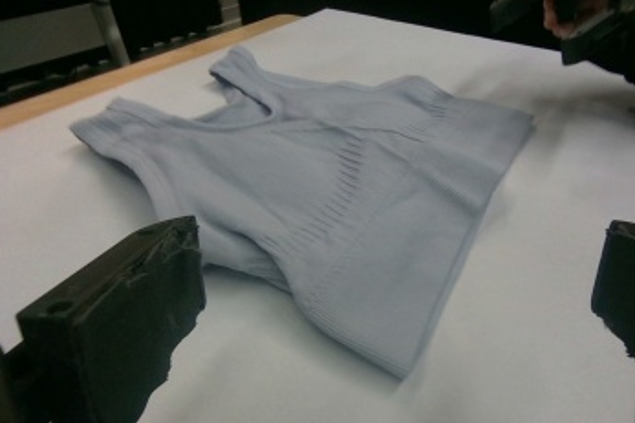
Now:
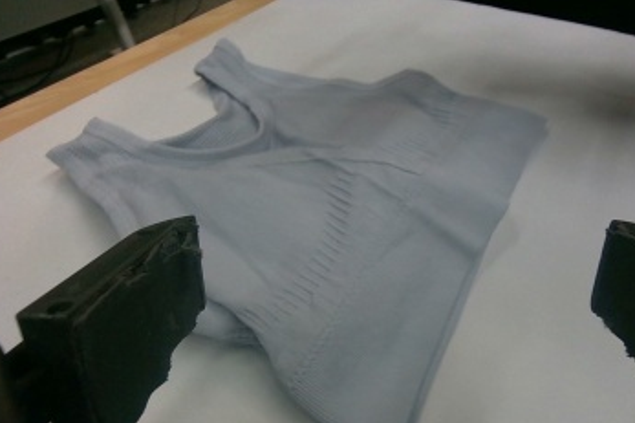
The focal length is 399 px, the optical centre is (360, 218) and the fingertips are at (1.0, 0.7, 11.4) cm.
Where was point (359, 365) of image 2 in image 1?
[372, 293]
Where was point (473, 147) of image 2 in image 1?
[469, 134]
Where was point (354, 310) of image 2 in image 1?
[366, 247]
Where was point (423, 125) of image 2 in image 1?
[422, 116]
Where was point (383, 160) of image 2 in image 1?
[390, 128]
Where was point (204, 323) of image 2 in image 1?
[224, 251]
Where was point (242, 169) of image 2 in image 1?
[260, 134]
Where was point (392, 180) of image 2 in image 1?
[399, 145]
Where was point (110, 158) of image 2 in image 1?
[132, 128]
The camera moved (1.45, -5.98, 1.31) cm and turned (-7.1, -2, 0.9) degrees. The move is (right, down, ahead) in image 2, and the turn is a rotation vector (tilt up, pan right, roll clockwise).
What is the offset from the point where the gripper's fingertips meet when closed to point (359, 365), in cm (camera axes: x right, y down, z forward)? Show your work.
Match in image 1: (372, 293)
Lens distortion: small
Without the rotation = (372, 293) rotated by (7.1, 2, -0.9) degrees = (386, 243)
Parallax in y = 243 − 365 = -122 px
Pixels from centre = 243 − 218 = 25 px
Depth = (focal length × move down − pixels from centre × move ahead) ÷ parallax = (399 × (-5.98) − 25 × 1.31) ÷ (-122) = (-2386.02 − 32.75) ÷ (-122) = -2418.77 ÷ (-122) = 19.8 cm
Right of the camera = (x − centre x) × depth ÷ focal length = (359 − 360) × 19.8 ÷ 399 = 0.0 cm
Down from the camera = (y − centre y) × depth ÷ focal length = (365 − 218) × 19.8 ÷ 399 = 7.3 cm
Offset = (right, down, depth) − fingertips = (0.0, 7.3, 19.8) − (1.0, 0.7, 11.4) = (-1.0, 6.6, 8.4) cm
Is that point where the fingertips would close? no
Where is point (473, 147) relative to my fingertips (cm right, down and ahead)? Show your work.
Match in image 1: (469, 134)
Lens distortion: small
Without the rotation = (469, 134) rotated by (7.1, 2, -0.9) degrees = (486, 78)
Parallax in y = 78 − 147 = -69 px
Pixels from centre = 78 − 218 = -140 px
Depth = (focal length × move down − pixels from centre × move ahead) ÷ parallax = (399 × (-5.98) − (-140) × 1.31) ÷ (-69) = (-2386.02 − (-183.4)) ÷ (-69) = -2202.62 ÷ (-69) = 31.9 cm
Right of the camera = (x − centre x) × depth ÷ focal length = (473 − 360) × 31.9 ÷ 399 = 9.0 cm
Down from the camera = (y − centre y) × depth ÷ focal length = (147 − 218) × 31.9 ÷ 399 = -5.7 cm
Offset = (right, down, depth) − fingertips = (9.0, -5.7, 31.9) − (1.0, 0.7, 11.4) = (8.0, -6.4, 20.5) cm
Is that point where the fingertips would close? no
